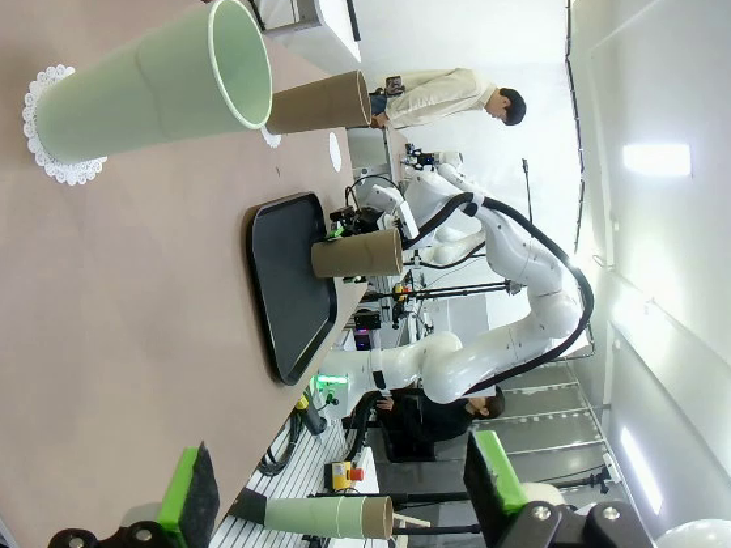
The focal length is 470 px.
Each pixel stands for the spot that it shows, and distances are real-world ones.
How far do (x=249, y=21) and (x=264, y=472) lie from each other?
0.833 meters

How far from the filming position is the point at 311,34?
1.508 meters

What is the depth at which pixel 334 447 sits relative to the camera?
1329 millimetres

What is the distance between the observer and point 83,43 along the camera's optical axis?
0.315 metres

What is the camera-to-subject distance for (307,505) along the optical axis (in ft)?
2.731

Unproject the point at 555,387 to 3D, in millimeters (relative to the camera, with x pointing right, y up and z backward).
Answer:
(2141, -1267, -4944)

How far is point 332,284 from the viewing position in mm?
941

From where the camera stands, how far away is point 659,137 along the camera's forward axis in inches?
101.41

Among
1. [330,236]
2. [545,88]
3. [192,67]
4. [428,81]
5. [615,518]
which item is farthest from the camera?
[545,88]

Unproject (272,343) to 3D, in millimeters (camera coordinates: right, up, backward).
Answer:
(-124, -92, -620)

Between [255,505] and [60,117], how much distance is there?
2.455 ft

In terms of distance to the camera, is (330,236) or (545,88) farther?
(545,88)

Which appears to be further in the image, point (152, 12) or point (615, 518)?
point (152, 12)

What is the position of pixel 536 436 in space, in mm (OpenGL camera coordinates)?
(1687, -1574, -4252)

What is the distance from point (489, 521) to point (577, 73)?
3.918 meters

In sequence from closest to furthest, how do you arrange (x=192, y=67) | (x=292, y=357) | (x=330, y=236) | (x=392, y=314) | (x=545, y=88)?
(x=192, y=67) < (x=292, y=357) < (x=330, y=236) < (x=392, y=314) < (x=545, y=88)

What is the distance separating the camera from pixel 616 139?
3.262 meters

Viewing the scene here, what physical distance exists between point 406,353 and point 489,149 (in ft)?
8.535

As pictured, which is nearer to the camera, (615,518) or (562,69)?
(615,518)

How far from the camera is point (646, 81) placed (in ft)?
8.415

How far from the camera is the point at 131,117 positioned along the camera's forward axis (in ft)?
0.837

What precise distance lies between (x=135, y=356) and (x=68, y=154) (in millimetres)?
178

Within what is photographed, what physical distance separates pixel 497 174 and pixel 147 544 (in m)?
3.683
